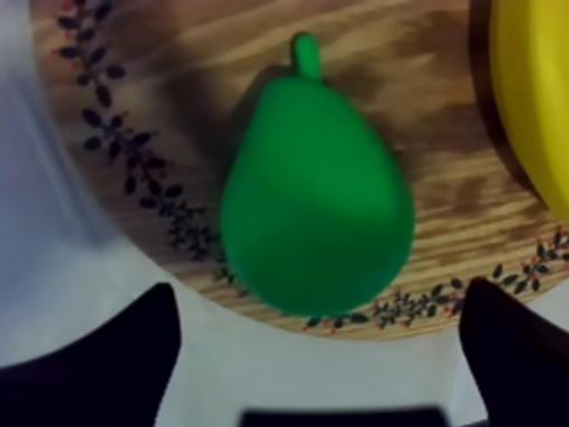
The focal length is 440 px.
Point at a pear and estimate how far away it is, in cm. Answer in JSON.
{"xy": [317, 204], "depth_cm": 14.7}
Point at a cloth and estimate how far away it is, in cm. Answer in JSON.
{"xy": [41, 270], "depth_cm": 20.3}
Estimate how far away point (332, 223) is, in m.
0.149
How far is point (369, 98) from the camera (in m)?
0.173
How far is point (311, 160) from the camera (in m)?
0.146
